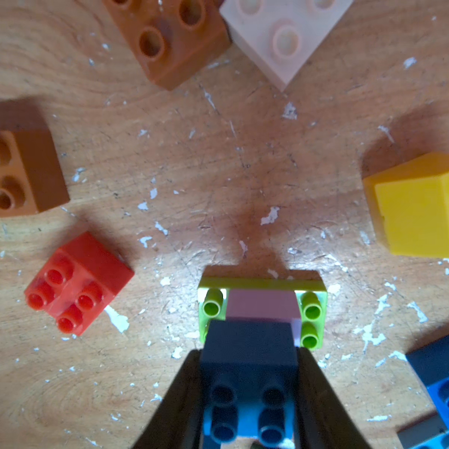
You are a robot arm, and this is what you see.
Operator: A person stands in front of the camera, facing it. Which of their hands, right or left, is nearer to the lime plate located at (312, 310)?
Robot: Left.
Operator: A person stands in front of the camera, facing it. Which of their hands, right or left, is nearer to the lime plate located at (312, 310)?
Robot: Left.
